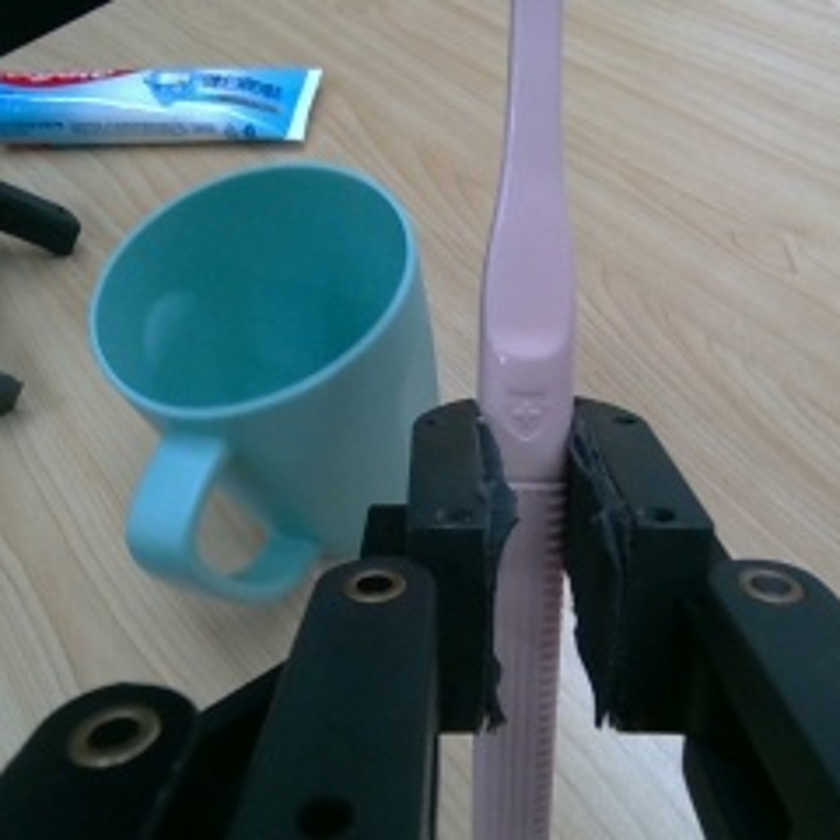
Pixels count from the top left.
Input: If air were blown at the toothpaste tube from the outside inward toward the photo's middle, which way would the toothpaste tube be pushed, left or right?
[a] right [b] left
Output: [a]
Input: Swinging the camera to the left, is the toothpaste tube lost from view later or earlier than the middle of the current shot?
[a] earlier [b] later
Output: [b]
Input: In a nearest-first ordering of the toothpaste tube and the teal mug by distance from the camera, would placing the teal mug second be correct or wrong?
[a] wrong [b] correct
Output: [a]
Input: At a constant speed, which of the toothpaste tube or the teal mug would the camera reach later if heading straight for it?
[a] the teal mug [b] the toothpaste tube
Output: [b]
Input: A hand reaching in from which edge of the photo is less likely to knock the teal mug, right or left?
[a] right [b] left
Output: [a]
